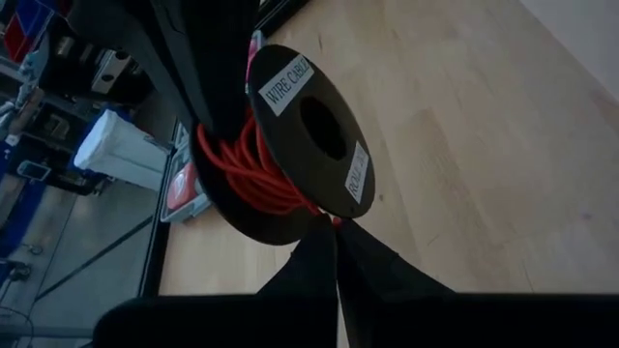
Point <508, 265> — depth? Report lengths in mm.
170 mm from the camera.
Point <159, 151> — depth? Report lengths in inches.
The depth is 93.7 in.
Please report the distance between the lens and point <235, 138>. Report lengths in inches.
That's 4.4 in.
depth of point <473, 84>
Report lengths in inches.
About 9.1 in.
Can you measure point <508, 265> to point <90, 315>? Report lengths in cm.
It comes to 316.1 cm.
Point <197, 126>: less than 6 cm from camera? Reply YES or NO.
NO
